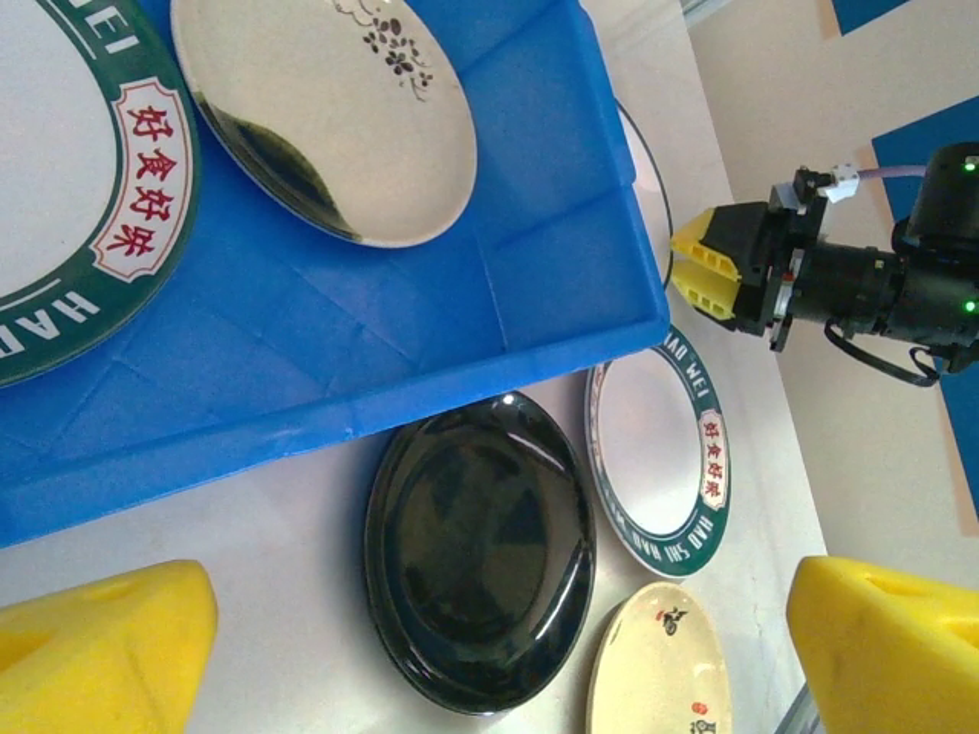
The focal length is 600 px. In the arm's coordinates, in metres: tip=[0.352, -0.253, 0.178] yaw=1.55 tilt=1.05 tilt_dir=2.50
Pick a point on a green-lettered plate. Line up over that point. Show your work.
Green-lettered plate: at (77, 185)
Spot straight below the gripper: (167, 586)
Error right in the picture ~ -0.053 m
Error up in the picture ~ 0.120 m
Picture right, in the arm's axes = (cos(yaw), sin(yaw)) = (cos(1.55), sin(1.55)) = (0.021, 1.000)
Picture up, in the arm's axes = (-sin(yaw), cos(yaw)) = (-1.000, 0.021)
Move = error right * picture right + error up * picture up = -0.053 * (0.021, 1.000) + 0.120 * (-1.000, 0.021) = (-0.121, -0.050) m
Target = tip + move = (0.352, -0.253) + (-0.121, -0.050) = (0.231, -0.303) m
Distance to move = sqrt((-0.121)**2 + (-0.050)**2) = 0.131 m
Lined up before the move (within 0.02 m)? 0.131 >= 0.02, so no
